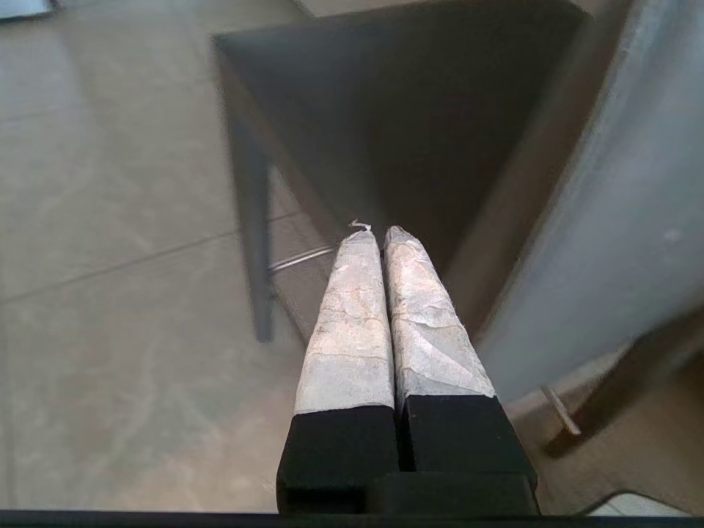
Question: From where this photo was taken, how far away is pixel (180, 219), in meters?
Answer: 1.041

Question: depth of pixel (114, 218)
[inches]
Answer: 40.2

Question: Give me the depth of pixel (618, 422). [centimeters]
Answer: 85.7

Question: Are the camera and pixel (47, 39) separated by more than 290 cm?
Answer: No.

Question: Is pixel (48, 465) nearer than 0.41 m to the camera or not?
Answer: No.

